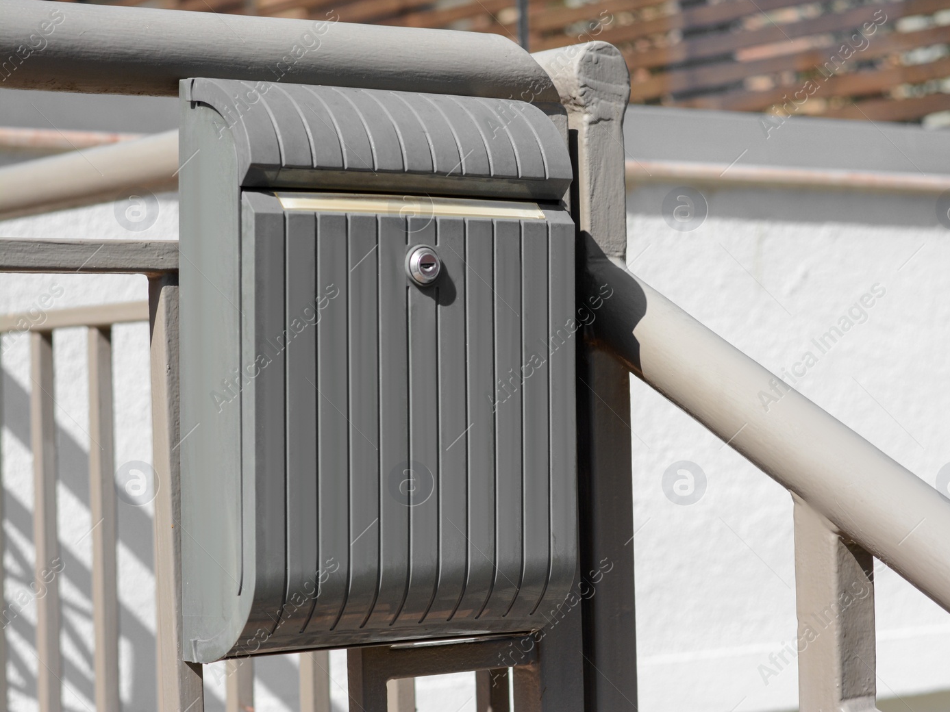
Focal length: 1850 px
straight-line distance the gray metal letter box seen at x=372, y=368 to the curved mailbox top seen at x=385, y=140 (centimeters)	15
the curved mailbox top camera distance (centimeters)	122
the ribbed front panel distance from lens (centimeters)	121
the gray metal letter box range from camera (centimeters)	119
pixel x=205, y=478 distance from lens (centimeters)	122
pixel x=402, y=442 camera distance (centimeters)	120
